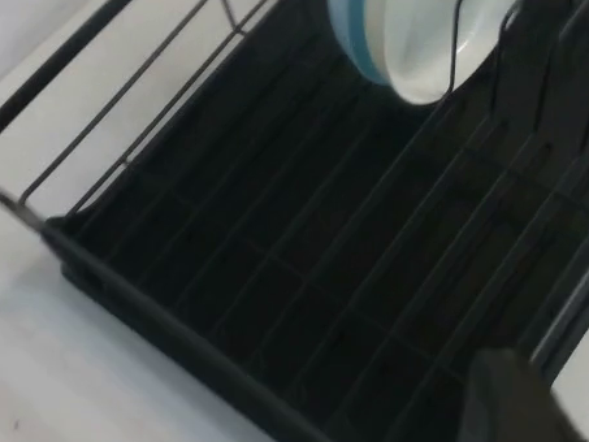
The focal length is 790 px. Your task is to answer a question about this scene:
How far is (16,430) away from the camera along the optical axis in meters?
0.483

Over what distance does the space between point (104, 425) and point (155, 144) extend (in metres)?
0.196

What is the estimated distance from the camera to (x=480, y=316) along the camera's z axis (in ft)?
1.447

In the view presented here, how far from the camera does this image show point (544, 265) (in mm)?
447

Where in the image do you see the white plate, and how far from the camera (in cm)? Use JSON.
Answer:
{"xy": [466, 31], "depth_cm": 50.4}

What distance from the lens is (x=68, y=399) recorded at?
48.6 centimetres

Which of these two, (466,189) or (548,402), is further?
(466,189)

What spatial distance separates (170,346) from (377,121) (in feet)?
0.646

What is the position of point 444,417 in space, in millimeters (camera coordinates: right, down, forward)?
(79, 104, 416)

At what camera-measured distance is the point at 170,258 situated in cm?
50.5

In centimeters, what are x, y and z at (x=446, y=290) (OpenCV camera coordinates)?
(8.7, 4.0, 45.4)

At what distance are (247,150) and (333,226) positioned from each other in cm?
8.7

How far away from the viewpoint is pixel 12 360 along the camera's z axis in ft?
1.661

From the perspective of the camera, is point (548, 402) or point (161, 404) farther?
point (161, 404)

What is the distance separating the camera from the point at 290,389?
0.443 meters

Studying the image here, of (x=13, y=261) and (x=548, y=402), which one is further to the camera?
(x=13, y=261)

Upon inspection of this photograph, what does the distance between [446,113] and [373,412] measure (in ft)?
0.654

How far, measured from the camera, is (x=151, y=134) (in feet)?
1.857
